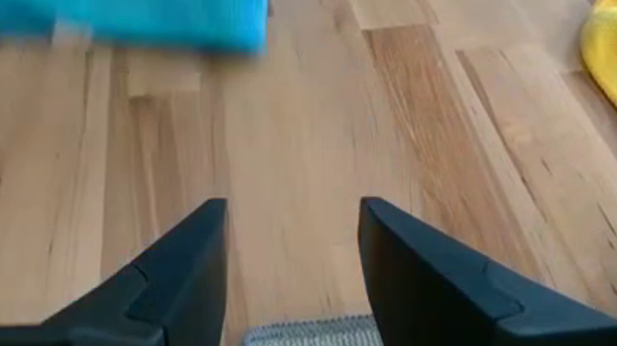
1. Can you tell how far the spot at pixel (419, 82) is from the camera? [m] Return JSON.
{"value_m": 0.255}
2. Taking 0.2 m as the threshold, is the spot at pixel (241, 22) beyond it from the camera? Return JSON.
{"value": true}
3. What is the depth value of the spot at pixel (153, 11)? [m] Return JSON.
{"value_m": 0.249}
4. Nearer to camera: the spot at pixel (534, 76), or the spot at pixel (35, 194)? Return JSON.
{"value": "spot at pixel (35, 194)"}
